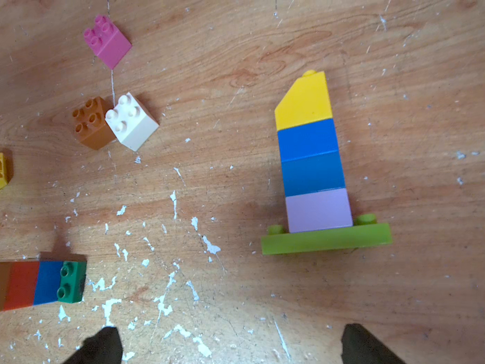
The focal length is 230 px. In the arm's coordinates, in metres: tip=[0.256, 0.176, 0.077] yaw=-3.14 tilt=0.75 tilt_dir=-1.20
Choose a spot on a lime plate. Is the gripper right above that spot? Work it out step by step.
Lime plate: pixel (325, 242)
Where the gripper would land: (263, 307)
Offset right in the picture ≈ 0.040 m
Offset up in the picture ≈ 0.038 m
Picture right, in the arm's axes = (cos(yaw), sin(yaw)) = (cos(-3.14), sin(-3.14)) = (-1.000, -0.002)
Picture up, in the arm's axes = (-sin(yaw), cos(yaw)) = (0.002, -1.000)
Move = offset right × picture right + offset up × picture up = 0.040 × (-1.000, -0.002) + 0.038 × (0.002, -1.000) = (-0.040, -0.038) m
New position = tip + move = (0.256, 0.176) + (-0.040, -0.038) = (0.216, 0.138) m
Distance to move = √((-0.040)² + (-0.038)²) = 0.055 m
Lined up (within 0.02 m)? 0.055 ≥ 0.02, so no
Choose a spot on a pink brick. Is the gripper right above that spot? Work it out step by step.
Pink brick: pixel (108, 41)
Where the gripper would land: (263, 307)
Offset right in the picture ≈ -0.141 m
Offset up in the picture ≈ 0.219 m
Picture right, in the arm's axes = (cos(yaw), sin(yaw)) = (cos(-3.14), sin(-3.14)) = (-1.000, -0.002)
Picture up, in the arm's axes = (-sin(yaw), cos(yaw)) = (0.002, -1.000)
Move = offset right × picture right + offset up × picture up = -0.141 × (-1.000, -0.002) + 0.219 × (0.002, -1.000) = (0.141, -0.219) m
New position = tip + move = (0.256, 0.176) + (0.141, -0.219) = (0.397, -0.043) m
Distance to move = √(0.141² + (-0.219)²) = 0.260 m
Lined up (within 0.02 m)? 0.260 ≥ 0.02, so no
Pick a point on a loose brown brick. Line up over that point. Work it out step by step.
Loose brown brick: pixel (90, 123)
Where the gripper would land: (263, 307)
Offset right in the picture ≈ -0.146 m
Offset up in the picture ≈ 0.137 m
Picture right, in the arm's axes = (cos(yaw), sin(yaw)) = (cos(-3.14), sin(-3.14)) = (-1.000, -0.002)
Picture up, in the arm's axes = (-sin(yaw), cos(yaw)) = (0.002, -1.000)
Move = offset right × picture right + offset up × picture up = -0.146 × (-1.000, -0.002) + 0.137 × (0.002, -1.000) = (0.146, -0.137) m
New position = tip + move = (0.256, 0.176) + (0.146, -0.137) = (0.402, 0.039) m
Distance to move = √(0.146² + (-0.137)²) = 0.200 m
Already lined up (within 0.02 m)? 0.200 ≥ 0.02, so no
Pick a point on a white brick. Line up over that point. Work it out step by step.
White brick: pixel (131, 121)
Where the gripper would land: (263, 307)
Offset right in the picture ≈ -0.104 m
Offset up in the picture ≈ 0.134 m
Picture right, in the arm's axes = (cos(yaw), sin(yaw)) = (cos(-3.14), sin(-3.14)) = (-1.000, -0.002)
Picture up, in the arm's axes = (-sin(yaw), cos(yaw)) = (0.002, -1.000)
Move = offset right × picture right + offset up × picture up = -0.104 × (-1.000, -0.002) + 0.134 × (0.002, -1.000) = (0.104, -0.134) m
New position = tip + move = (0.256, 0.176) + (0.104, -0.134) = (0.360, 0.042) m
Distance to move = √(0.104² + (-0.134)²) = 0.170 m
Already lined up (within 0.02 m)? 0.170 ≥ 0.02, so no
